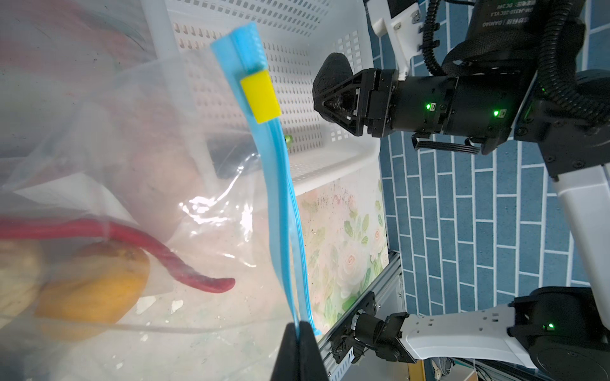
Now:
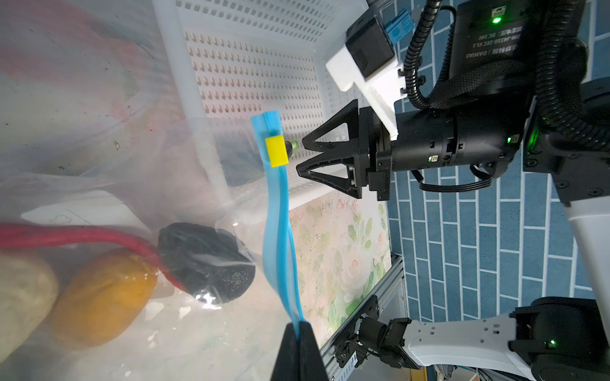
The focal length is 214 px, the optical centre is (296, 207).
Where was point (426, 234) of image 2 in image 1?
[423, 230]
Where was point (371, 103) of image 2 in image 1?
moved
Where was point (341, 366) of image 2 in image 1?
[338, 361]
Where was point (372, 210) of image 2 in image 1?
[369, 206]
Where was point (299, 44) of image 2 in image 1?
[293, 38]
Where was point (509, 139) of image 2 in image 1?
moved
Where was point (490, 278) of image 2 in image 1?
[486, 274]
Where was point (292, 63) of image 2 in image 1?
[286, 58]
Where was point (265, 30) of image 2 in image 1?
[258, 23]
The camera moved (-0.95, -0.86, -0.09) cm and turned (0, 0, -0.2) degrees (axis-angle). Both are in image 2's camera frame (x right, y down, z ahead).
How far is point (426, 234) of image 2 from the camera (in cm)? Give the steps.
In image 1: (423, 230)
Lens distortion: small
With the camera's turn undone = (423, 230) rotated by (0, 0, 0.2) degrees = (423, 230)
Disparity in y = 230 − 234 = -4 px, too small to triangulate
Estimated depth ≈ 68.0 cm
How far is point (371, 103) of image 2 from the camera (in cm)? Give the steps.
In image 1: it moved, so can't triangulate
Estimated depth ≈ 16.8 cm
